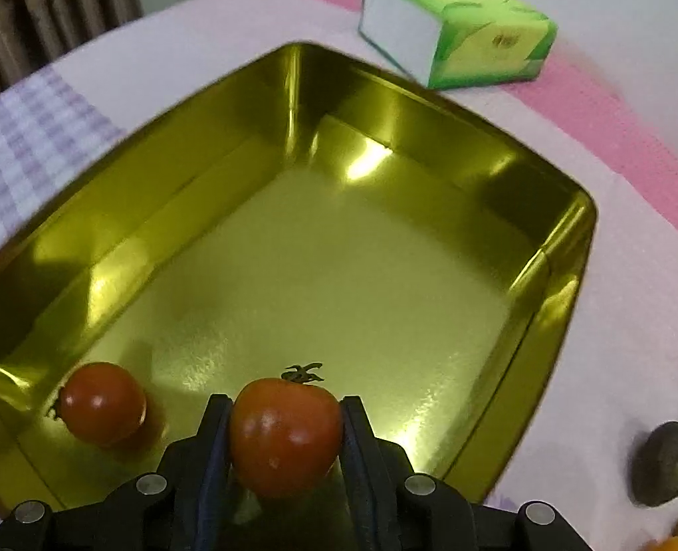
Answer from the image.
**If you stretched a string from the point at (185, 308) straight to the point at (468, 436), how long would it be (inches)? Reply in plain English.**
It's about 5.0 inches.

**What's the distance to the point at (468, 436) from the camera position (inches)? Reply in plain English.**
I'd estimate 5.8 inches.

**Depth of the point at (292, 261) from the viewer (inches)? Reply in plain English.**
About 7.0 inches.

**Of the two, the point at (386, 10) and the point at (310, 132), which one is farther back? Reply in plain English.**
Looks like the point at (386, 10).

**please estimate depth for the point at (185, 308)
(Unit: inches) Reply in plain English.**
6.4 inches or so.

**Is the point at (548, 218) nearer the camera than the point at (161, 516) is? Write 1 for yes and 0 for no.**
0

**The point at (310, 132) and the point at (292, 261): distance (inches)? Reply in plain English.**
Looks like 3.4 inches.

